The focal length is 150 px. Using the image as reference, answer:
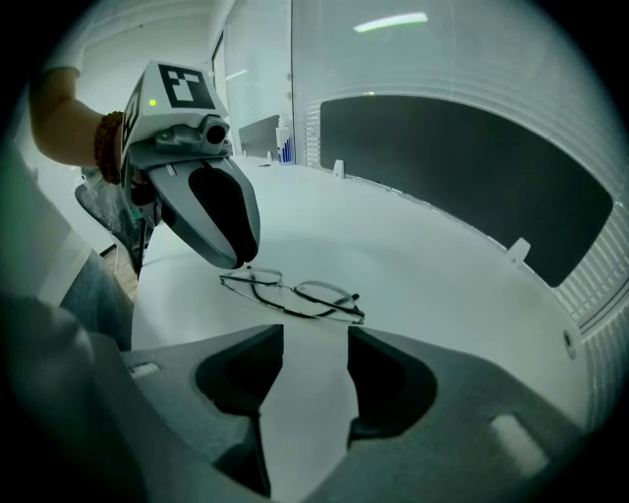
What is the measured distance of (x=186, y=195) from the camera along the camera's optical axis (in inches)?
3.28

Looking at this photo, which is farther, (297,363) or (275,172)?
(275,172)

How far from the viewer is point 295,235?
0.233 metres

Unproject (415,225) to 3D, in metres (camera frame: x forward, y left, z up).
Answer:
(0.249, -0.188, 0.049)

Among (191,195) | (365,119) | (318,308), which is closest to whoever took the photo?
(191,195)

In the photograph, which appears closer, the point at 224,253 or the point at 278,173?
the point at 224,253

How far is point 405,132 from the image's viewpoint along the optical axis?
255mm

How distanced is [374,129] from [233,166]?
14.68 inches

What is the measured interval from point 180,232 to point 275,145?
810 millimetres

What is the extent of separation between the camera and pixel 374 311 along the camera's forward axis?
13.7 cm

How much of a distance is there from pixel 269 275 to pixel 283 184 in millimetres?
353

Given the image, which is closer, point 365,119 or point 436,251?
point 436,251

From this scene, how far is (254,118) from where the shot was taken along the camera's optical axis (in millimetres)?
724

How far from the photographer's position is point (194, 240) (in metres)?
0.088

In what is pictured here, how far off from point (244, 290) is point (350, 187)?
0.376 meters

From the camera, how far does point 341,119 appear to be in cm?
36.0

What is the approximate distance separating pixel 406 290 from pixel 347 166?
43.2 cm

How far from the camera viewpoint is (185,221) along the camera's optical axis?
0.079m

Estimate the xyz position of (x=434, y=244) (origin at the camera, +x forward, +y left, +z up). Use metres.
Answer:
(0.208, -0.198, 0.012)

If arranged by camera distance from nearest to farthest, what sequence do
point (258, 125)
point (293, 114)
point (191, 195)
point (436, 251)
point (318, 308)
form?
point (191, 195)
point (318, 308)
point (436, 251)
point (293, 114)
point (258, 125)

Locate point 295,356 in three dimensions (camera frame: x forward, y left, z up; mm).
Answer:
(110, 18, -89)

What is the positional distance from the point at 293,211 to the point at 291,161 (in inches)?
19.87

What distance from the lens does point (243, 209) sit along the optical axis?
12.9 centimetres
